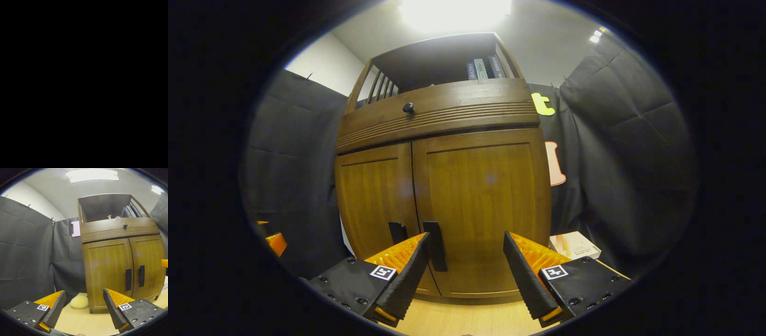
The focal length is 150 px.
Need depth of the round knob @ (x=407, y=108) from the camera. 29.6 cm
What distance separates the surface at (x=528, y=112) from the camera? 28.6 cm
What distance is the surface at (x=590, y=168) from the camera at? 72.1 cm
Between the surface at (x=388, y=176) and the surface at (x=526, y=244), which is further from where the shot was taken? the surface at (x=388, y=176)
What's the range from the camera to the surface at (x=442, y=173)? 29.6 cm
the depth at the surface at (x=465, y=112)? 29.9 cm
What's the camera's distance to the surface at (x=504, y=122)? 28.8 cm
